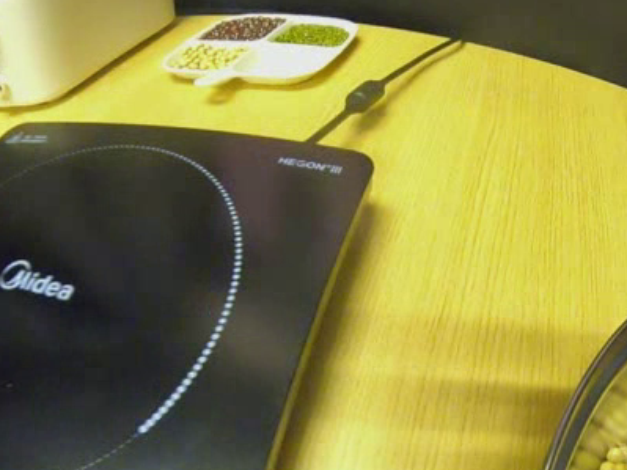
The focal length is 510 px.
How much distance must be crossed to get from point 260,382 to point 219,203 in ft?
0.337

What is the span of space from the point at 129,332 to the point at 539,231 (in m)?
0.236

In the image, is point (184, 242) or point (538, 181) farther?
point (538, 181)

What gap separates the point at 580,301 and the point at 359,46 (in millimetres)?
345

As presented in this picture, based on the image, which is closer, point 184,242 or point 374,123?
point 184,242

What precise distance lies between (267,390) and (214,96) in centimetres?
30.7

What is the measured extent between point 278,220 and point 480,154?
0.587 ft

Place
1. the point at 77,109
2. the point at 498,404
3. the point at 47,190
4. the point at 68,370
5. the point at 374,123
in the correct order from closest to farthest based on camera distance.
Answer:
the point at 68,370
the point at 498,404
the point at 47,190
the point at 374,123
the point at 77,109

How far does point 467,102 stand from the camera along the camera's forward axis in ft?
1.278

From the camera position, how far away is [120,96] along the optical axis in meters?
0.418

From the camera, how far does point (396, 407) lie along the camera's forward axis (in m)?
0.209

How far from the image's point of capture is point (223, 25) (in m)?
0.482

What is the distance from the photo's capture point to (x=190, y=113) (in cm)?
38.5

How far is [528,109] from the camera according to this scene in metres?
0.387

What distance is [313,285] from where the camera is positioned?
207 mm

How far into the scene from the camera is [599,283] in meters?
0.255

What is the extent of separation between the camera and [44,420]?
0.166m

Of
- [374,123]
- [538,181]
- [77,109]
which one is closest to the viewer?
[538,181]

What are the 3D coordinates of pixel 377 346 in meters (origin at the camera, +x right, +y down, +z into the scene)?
(0.030, 0.060, 0.233)

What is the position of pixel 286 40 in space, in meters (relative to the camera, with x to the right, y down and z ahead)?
(-0.036, -0.214, 0.453)

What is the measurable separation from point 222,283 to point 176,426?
68 mm

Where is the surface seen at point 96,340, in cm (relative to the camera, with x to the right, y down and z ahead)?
(-9.0, 4.1, 18.9)
